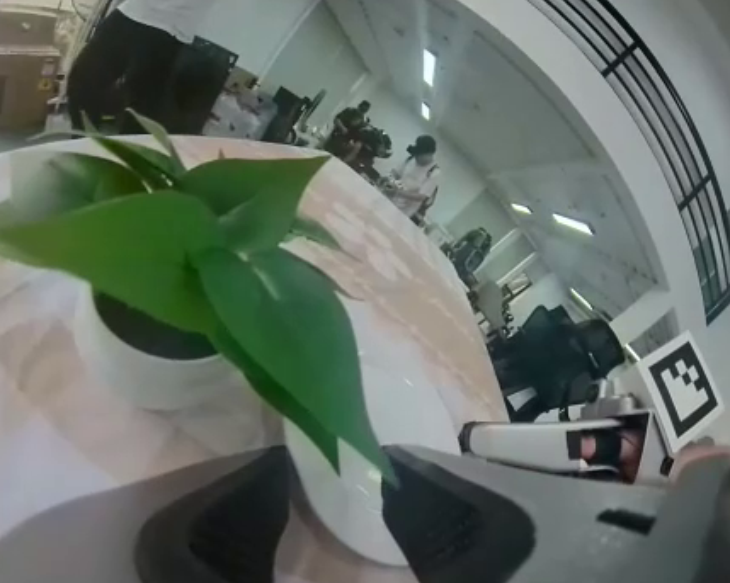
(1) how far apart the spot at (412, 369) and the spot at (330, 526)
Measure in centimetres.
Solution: Close to 16.1cm.
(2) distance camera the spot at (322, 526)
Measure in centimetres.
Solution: It's roughly 8.3cm from the lens.
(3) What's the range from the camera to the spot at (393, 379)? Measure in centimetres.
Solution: Roughly 18.8cm from the viewpoint.
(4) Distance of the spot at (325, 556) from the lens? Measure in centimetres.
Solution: The camera is 7.3cm from the spot at (325, 556).
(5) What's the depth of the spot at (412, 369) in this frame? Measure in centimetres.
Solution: It's roughly 23.2cm from the lens.
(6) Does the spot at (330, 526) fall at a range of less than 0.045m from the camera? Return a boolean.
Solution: False
